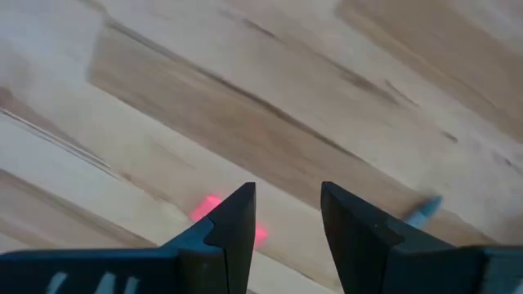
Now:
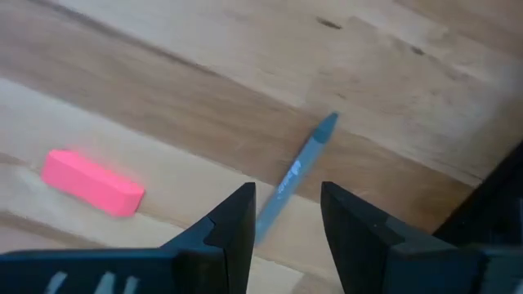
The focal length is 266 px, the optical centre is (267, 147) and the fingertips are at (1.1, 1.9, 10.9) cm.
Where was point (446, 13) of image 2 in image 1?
out of view
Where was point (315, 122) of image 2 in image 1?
[422, 200]
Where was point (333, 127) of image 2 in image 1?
[438, 206]
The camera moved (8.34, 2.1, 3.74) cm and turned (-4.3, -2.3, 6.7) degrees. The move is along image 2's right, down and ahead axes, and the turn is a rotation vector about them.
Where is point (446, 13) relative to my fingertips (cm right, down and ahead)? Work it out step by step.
Same point in image 1: out of view, so can't triangulate
Depth ~ 10.3 cm
Right of the camera = (x - centre x) * depth / focal length = (446 - 267) * 10.3 / 266 = 6.9 cm
Down from the camera = (y - centre y) * depth / focal length = (13 - 147) * 10.3 / 266 = -5.2 cm
From the fingertips = (right, down, depth) - fingertips = (6.9, -5.2, 10.3) - (1.1, 1.9, 10.9) = (5.8, -7.1, -0.6) cm
If I closed now, would that point be between the fingertips? no
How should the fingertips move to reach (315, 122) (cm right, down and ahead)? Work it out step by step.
Same point in image 1: (422, 200)
Lens distortion: small
Without the rotation = (422, 200) rotated by (4.3, 2.3, -6.7) degrees = (439, 161)
Parallax in x = 439 - 315 = 124 px
Pixels from centre = 439 - 267 = 172 px
Depth = (focal length * move right - pixels from centre * move ahead) / parallax = (266 * 8.34 - 172 * 3.74) / 124 = (2218.44 - 643.28) / 124 = 1575.16 / 124 = 12.7 cm
Right of the camera = (x - centre x) * depth / focal length = (315 - 267) * 12.7 / 266 = 2.3 cm
Down from the camera = (y - centre y) * depth / focal length = (122 - 147) * 12.7 / 266 = -1.2 cm
From the fingertips = (right, down, depth) - fingertips = (2.3, -1.2, 12.7) - (1.1, 1.9, 10.9) = (1.2, -3.1, 1.8) cm
If I closed now, would that point be between the fingertips? no
